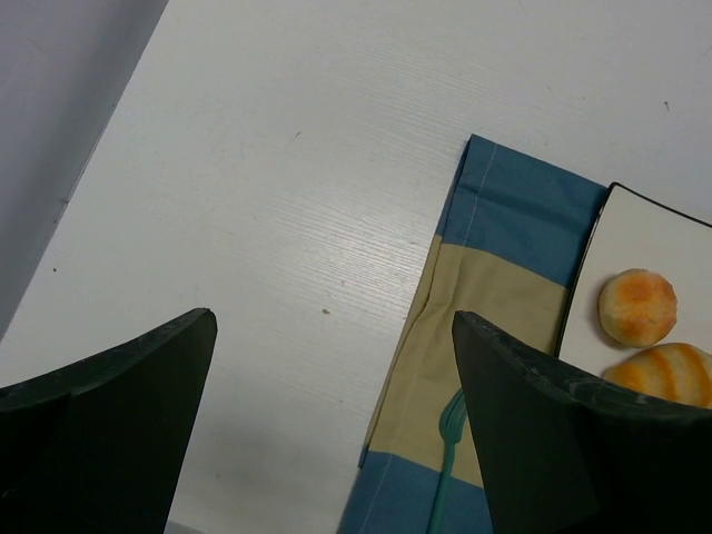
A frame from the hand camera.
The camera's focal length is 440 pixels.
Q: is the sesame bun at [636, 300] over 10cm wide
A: no
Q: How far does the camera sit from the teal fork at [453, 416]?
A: approx. 38.2cm
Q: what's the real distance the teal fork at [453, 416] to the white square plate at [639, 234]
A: approx. 24.5cm
